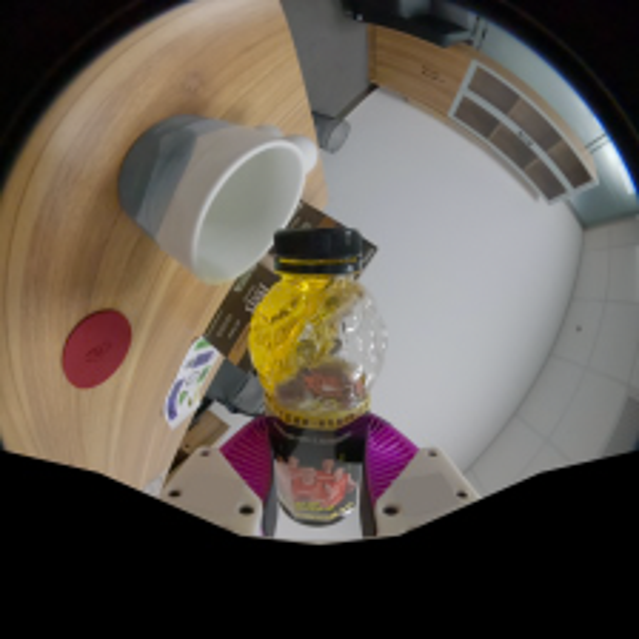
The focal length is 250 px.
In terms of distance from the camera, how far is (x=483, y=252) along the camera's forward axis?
146.4cm

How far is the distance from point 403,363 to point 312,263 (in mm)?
1614

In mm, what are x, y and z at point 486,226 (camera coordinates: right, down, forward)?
(1220, -674, 1444)

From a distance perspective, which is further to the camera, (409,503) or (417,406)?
(417,406)

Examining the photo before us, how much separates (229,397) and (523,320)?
210.9cm

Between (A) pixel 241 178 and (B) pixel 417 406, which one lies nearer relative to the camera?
(A) pixel 241 178

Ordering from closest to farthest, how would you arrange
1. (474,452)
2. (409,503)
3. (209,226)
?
1. (409,503)
2. (209,226)
3. (474,452)

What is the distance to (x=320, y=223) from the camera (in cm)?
35.4

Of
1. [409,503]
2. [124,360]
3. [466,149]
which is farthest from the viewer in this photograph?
[466,149]

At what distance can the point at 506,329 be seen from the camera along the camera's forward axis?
1487 millimetres

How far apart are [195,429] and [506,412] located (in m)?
2.291

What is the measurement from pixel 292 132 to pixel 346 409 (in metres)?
0.281

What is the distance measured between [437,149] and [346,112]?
786 mm

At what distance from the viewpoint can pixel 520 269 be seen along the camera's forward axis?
1.435m

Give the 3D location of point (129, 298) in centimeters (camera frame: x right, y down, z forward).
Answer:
(-16.9, -1.8, 17.1)

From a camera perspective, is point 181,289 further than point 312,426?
Yes

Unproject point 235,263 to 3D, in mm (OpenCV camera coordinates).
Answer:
(-54, -34, 149)

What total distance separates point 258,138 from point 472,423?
6.957 ft

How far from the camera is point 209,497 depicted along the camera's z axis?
63 mm

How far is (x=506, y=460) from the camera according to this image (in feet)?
4.161

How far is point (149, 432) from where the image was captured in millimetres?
341

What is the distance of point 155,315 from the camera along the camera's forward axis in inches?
8.77

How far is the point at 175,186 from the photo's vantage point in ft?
0.274
